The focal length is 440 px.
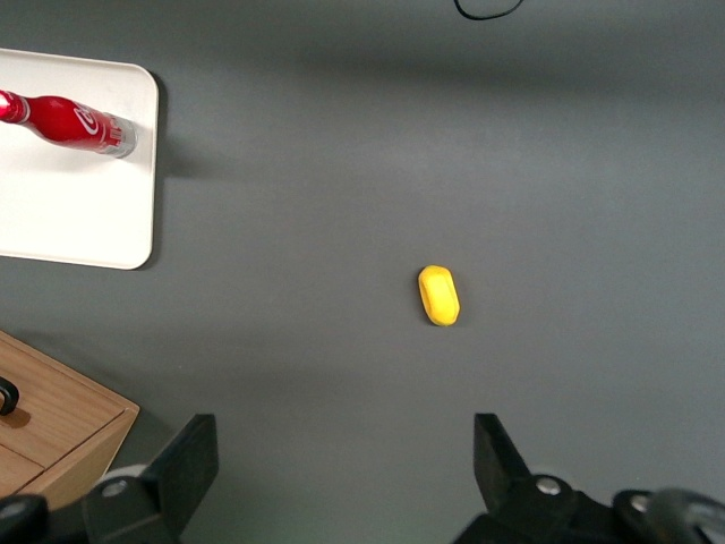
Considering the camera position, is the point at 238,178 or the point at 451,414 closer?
the point at 238,178

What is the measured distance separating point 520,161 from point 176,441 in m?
0.562

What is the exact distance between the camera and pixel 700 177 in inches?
23.00

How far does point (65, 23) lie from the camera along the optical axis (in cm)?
55.4

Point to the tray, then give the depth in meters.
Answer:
(68, 204), 0.586 meters

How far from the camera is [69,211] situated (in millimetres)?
587

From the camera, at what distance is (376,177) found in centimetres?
58.3

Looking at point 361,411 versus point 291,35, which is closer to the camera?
point 291,35

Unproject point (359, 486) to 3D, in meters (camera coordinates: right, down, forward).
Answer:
(-0.012, 0.318, 0.645)

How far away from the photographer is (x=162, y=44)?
1.830 feet

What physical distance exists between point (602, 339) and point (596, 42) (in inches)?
15.70

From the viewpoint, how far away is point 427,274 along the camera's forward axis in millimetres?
567

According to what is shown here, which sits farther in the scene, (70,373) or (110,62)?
(70,373)

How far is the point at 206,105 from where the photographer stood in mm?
569

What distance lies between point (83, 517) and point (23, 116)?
0.461 metres

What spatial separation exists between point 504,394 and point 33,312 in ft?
2.222

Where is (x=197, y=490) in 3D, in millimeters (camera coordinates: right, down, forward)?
(-49, 63, 126)

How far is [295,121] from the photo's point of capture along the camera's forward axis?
57.2 centimetres
